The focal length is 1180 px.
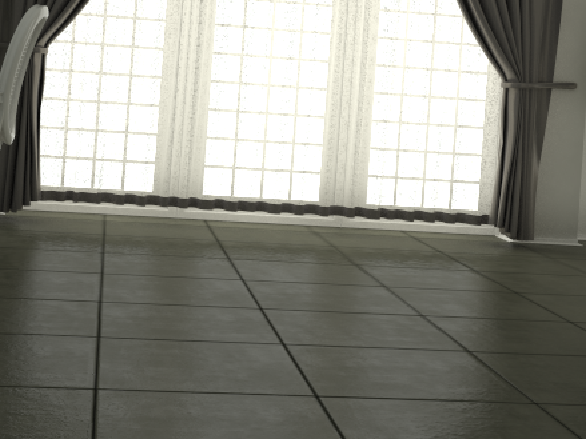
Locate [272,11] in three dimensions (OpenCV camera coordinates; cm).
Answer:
(-11, -119, 667)

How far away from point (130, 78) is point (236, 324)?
2812 millimetres

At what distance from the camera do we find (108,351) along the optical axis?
11.7 feet

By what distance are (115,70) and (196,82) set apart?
47 cm

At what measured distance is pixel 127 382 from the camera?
3.24 meters

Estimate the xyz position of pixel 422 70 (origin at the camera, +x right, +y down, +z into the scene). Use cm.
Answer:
(75, -87, 681)

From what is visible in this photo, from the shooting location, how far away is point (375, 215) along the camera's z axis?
6854mm

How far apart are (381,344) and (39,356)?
1.13 meters

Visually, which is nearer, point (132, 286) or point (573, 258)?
point (132, 286)

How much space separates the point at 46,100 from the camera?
6569mm

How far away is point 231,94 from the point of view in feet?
22.1

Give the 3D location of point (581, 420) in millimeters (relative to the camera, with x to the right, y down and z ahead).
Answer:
(759, 524, 3196)

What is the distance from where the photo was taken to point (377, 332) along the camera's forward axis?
4.14 m

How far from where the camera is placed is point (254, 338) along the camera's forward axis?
391 cm

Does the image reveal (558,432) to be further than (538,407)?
No

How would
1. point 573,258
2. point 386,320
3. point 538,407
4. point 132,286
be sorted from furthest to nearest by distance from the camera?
point 573,258 → point 132,286 → point 386,320 → point 538,407

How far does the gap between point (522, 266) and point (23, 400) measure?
11.8ft

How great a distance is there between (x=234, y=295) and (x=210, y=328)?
0.65 m

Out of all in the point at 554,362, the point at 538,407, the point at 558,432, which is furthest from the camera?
the point at 554,362

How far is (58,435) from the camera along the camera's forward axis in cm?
274

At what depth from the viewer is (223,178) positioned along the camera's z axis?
680cm

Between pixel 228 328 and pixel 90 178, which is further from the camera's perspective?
pixel 90 178

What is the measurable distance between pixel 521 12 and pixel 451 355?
132 inches
